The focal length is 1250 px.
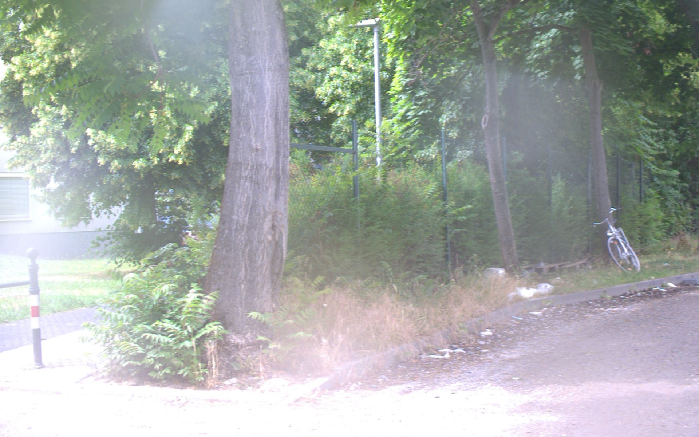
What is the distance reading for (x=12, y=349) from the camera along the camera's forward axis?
12630mm

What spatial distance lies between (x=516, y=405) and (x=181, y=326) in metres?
2.68

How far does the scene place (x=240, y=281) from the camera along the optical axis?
31.6 ft

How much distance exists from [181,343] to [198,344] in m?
0.21

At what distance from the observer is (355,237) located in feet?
40.9

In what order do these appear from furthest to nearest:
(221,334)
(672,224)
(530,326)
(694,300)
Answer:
1. (672,224)
2. (694,300)
3. (530,326)
4. (221,334)

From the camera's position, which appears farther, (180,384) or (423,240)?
(423,240)

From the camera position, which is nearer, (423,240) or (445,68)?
(423,240)

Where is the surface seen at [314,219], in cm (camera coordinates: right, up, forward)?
(-31, -5, 1193)

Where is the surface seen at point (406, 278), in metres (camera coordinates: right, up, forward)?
(0.65, -0.70, 13.72)

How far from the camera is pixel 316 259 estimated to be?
12108 mm

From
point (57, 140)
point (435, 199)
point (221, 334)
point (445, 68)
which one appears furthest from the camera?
point (57, 140)

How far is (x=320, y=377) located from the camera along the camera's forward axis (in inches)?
370

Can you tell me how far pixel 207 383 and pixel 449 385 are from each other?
1.91 meters

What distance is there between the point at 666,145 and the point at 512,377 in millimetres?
20700

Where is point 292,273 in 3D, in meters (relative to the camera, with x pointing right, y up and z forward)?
(-0.44, -0.48, 10.07)

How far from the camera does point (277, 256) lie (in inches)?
379

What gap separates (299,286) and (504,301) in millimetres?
3301

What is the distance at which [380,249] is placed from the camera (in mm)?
12789

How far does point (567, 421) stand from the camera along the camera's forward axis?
8193 millimetres

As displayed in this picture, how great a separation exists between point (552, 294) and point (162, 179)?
14.1 m

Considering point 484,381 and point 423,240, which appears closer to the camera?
point 484,381

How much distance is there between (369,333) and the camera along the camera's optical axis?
1033 cm
